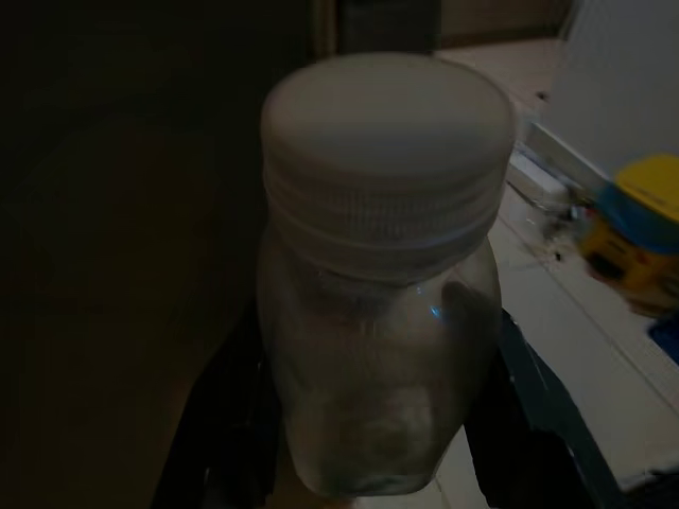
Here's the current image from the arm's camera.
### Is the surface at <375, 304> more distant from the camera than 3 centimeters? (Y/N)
Y

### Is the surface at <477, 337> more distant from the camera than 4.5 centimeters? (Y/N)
Y

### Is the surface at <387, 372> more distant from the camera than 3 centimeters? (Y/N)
Y

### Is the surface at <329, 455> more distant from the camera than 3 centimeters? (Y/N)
Y

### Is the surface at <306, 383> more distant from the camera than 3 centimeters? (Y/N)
Y

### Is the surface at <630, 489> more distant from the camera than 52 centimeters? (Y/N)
Y

